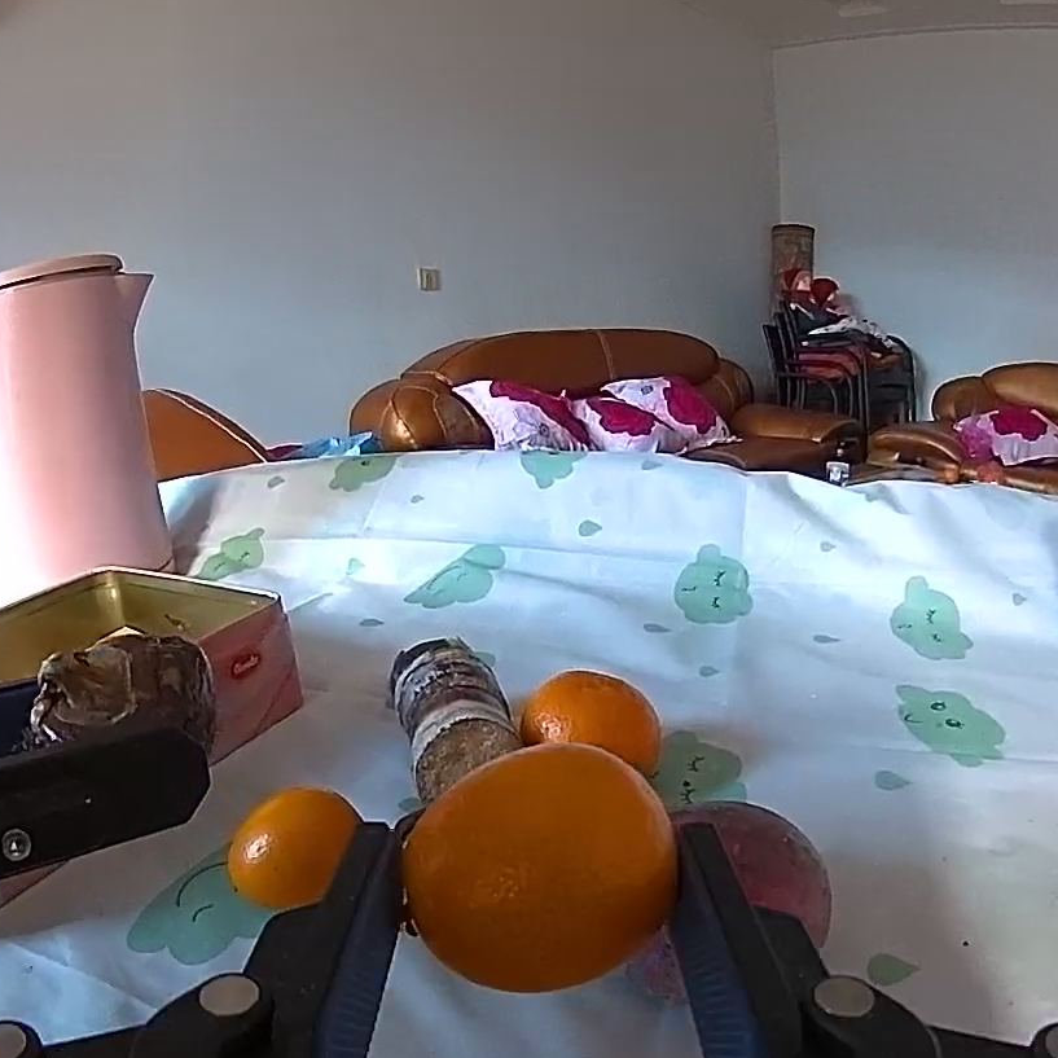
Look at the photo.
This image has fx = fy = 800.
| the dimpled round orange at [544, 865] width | 0.038 m. |
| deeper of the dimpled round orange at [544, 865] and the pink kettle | The pink kettle. |
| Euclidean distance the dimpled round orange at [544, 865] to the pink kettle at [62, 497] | 0.448 m. |
